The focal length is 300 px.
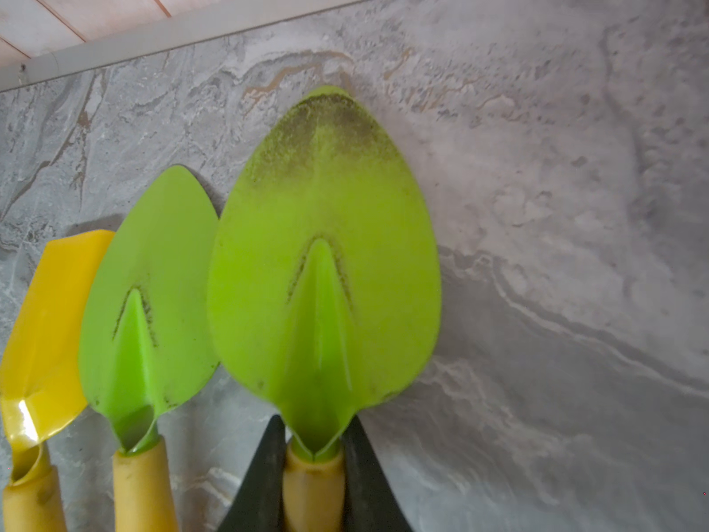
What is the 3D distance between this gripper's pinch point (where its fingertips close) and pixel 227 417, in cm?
4.7

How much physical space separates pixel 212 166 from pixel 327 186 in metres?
0.073

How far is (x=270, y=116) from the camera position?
12.4 cm

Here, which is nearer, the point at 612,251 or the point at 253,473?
the point at 253,473

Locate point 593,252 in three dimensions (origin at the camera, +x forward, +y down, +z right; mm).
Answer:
(97, -4, 69)

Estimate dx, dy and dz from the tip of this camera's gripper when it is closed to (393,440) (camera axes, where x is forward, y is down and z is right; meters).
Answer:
(0.009, 0.006, 0.024)

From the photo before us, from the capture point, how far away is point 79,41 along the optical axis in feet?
0.597

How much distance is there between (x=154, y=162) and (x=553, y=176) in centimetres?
16.6

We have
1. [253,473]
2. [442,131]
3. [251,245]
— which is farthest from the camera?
[442,131]

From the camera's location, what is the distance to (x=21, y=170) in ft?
0.518

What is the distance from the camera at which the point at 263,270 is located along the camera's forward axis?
0.085 m

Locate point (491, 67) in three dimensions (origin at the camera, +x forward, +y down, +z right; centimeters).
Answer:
(10.7, -6.3, 4.6)

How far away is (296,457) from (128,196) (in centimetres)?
14.3

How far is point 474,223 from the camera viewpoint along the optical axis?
104 millimetres

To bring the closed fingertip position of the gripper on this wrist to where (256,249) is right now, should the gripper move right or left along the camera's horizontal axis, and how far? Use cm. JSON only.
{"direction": "left", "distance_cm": 1.8}

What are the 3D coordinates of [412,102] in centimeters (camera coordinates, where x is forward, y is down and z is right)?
(11.2, -5.6, 2.0)

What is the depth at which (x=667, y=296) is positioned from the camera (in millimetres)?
93

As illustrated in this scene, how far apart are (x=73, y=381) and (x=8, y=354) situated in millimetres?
43

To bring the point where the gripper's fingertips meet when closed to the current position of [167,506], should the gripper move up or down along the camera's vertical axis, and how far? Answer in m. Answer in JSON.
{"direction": "down", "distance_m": 0.031}

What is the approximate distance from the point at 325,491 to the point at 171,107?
0.162 m

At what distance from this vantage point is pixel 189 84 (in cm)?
13.5

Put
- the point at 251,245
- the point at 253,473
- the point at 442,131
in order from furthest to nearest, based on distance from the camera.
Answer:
the point at 442,131
the point at 251,245
the point at 253,473

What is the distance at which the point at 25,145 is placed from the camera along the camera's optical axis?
15.9 centimetres

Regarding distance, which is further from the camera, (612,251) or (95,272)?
(95,272)

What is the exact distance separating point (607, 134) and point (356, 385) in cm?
10.2

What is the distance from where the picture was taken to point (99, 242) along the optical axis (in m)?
0.126
